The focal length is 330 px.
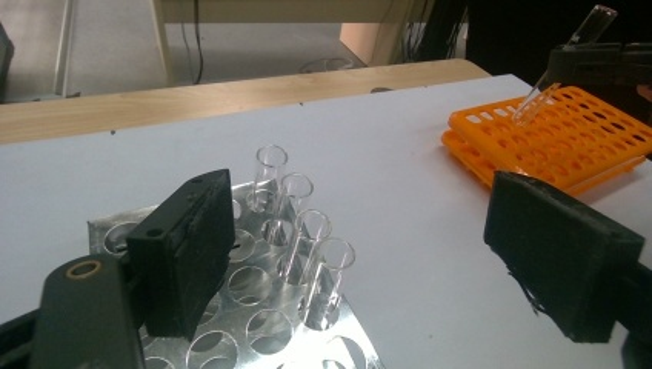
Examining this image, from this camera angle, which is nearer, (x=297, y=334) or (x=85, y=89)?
(x=297, y=334)

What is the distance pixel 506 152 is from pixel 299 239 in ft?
0.773

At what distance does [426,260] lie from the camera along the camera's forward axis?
0.884ft

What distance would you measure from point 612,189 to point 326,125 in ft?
1.091

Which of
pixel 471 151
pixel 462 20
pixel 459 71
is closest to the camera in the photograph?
pixel 471 151

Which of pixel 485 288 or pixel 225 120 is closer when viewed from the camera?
pixel 485 288

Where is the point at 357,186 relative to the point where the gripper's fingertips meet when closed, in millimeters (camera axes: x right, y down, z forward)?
(20, 0, 206)

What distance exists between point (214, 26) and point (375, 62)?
3.606 ft

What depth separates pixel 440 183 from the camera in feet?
1.109

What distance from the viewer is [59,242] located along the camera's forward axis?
0.231 m

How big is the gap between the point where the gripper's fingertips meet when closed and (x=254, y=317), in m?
0.075

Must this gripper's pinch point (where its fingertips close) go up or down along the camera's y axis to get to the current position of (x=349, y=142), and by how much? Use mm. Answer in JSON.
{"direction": "up", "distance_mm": 48}

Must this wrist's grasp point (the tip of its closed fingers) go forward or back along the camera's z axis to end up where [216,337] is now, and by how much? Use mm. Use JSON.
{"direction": "forward", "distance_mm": 23}

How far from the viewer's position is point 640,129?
38.4 cm

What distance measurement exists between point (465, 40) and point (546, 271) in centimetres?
160.6

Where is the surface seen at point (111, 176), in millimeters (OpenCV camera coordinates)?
(-180, -7, 279)

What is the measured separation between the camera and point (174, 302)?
6.9 centimetres

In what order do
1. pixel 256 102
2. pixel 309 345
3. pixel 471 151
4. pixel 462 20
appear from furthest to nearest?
pixel 462 20
pixel 256 102
pixel 471 151
pixel 309 345

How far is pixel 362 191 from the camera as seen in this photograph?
31.3 centimetres

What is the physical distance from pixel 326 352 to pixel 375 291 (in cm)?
11.1

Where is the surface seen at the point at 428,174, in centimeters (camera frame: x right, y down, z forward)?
(10.6, -1.1, 34.5)

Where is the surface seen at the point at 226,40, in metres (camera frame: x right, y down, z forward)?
(-0.612, -0.892, 2.059)

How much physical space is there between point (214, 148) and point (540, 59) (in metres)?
1.194

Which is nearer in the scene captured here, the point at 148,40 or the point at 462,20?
the point at 462,20

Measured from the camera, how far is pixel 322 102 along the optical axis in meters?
0.411

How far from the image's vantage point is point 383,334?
0.221 m

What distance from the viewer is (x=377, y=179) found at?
12.93 inches
